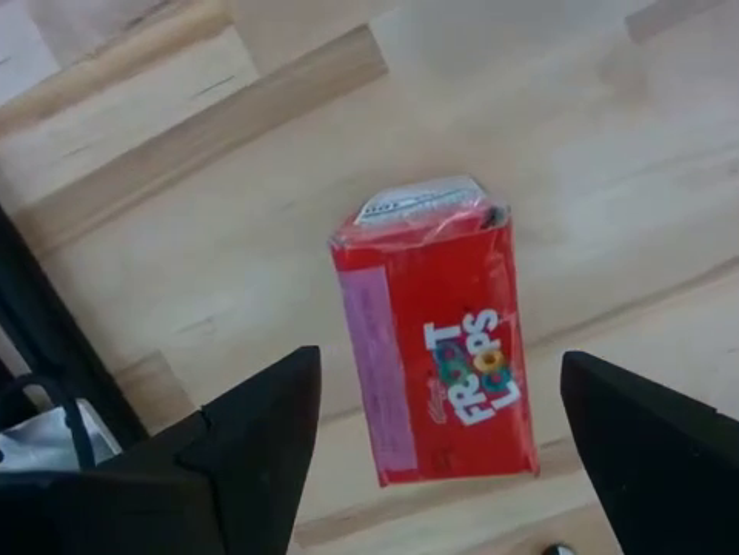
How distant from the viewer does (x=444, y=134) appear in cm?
21.6

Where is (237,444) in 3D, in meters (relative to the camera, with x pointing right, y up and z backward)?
(-0.017, -0.022, -0.066)

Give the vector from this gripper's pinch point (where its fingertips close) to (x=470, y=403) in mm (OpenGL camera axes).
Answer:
(8, -10, -8)

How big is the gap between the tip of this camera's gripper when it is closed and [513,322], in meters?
0.020

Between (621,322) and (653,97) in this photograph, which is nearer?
(653,97)

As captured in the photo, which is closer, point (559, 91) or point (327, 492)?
point (559, 91)

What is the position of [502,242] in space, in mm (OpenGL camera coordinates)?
(29, 7, -107)

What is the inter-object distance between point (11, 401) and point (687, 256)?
34.0 centimetres

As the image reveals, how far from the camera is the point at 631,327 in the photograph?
22.8 cm

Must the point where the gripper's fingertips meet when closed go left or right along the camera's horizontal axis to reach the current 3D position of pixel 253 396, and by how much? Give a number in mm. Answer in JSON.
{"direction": "left", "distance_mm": 35}

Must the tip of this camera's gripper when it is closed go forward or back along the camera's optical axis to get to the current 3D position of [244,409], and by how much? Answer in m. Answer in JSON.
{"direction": "back", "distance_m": 0.032}

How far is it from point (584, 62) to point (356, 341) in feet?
0.529

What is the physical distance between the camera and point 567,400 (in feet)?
0.335

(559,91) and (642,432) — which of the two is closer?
(642,432)

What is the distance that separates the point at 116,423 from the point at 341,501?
0.128 metres

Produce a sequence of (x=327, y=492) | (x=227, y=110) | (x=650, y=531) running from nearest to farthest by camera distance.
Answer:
(x=650, y=531) → (x=227, y=110) → (x=327, y=492)

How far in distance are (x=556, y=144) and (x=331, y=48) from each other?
104 millimetres

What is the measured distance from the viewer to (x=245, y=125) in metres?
0.228

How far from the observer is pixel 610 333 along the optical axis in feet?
0.757

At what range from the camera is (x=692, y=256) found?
0.216m

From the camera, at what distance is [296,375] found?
9.0 cm

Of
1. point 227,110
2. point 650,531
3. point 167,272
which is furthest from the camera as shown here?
point 167,272

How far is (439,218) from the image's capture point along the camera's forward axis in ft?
0.363

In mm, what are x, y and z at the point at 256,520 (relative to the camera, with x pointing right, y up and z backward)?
(-16, -35, -72)

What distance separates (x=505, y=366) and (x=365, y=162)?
137 millimetres

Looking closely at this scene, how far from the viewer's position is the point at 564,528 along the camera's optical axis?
26.4 cm

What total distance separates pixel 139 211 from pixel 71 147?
42mm
